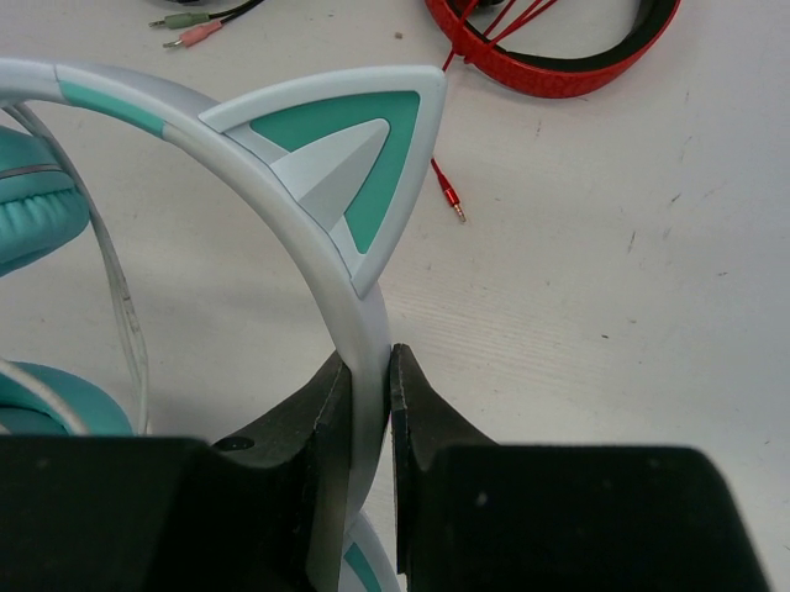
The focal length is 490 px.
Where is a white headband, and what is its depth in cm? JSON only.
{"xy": [322, 265], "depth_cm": 11.2}
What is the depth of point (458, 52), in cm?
34.1
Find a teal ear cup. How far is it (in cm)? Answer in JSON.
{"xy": [37, 202], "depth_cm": 12.8}
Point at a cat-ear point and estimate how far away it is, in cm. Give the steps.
Pixel: (357, 148)
Edge pixels: (292, 196), (435, 69)
Apparent size = √((435 − 292)² + (196 − 69)²) = 191 px
Actual size ≈ 4.1 cm
Depth = focal length × actual size / apparent size = 490 × 4.1 / 191 = 10.5 cm
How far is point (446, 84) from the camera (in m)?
0.101
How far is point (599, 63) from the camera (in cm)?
31.4
